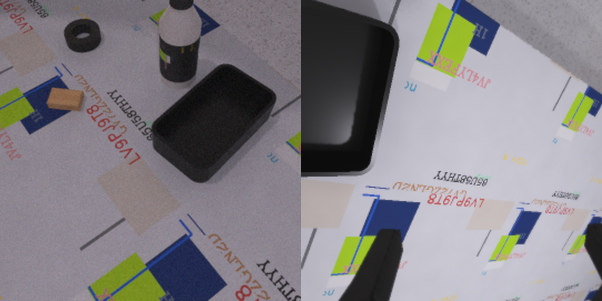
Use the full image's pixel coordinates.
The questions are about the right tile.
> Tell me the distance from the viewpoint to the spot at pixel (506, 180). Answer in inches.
21.3 inches
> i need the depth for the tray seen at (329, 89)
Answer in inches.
12.8 inches
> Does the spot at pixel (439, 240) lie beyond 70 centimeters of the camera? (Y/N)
N
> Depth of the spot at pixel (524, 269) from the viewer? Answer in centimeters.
73.1 centimeters
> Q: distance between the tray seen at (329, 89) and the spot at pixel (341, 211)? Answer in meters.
0.161 meters
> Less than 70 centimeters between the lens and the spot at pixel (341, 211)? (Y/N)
Y
